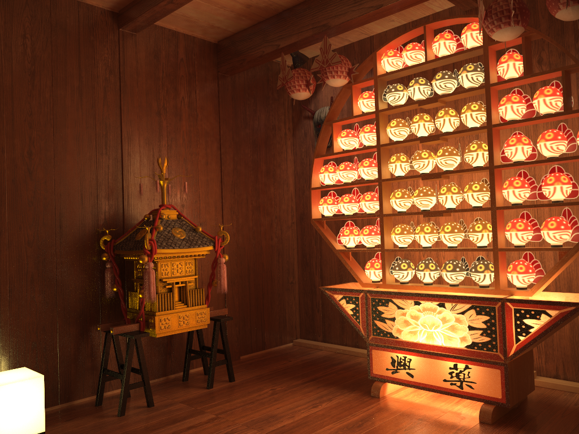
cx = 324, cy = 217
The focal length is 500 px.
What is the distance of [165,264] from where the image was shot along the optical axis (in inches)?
120

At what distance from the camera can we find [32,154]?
2.94 meters

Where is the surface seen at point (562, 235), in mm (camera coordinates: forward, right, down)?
(2444, 1166, 93)

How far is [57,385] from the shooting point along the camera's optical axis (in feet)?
9.79

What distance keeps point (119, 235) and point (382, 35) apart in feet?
8.05

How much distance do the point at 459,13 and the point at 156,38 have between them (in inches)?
84.5

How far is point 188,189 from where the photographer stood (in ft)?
12.2

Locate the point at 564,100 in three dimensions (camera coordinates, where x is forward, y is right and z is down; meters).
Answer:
(2.43, 1.17, -0.57)

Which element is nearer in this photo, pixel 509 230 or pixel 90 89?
pixel 509 230

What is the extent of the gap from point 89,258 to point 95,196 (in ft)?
1.31

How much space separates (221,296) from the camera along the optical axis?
3893 millimetres

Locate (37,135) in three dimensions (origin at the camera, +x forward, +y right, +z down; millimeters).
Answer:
(2967, -1706, -485)

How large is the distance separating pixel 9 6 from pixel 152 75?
3.01 ft

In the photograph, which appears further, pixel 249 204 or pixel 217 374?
pixel 249 204

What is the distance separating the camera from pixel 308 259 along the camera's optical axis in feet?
14.6

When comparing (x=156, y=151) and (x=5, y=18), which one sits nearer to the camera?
(x=5, y=18)

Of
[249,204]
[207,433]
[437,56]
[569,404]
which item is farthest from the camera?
[249,204]

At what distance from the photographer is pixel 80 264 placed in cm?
312

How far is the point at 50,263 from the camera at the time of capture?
2.99 meters

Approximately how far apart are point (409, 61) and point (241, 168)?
170cm

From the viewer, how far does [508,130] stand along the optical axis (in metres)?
3.25

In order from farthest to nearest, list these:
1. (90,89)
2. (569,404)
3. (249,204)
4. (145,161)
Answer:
(249,204) → (145,161) → (90,89) → (569,404)

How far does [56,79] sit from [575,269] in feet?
11.0
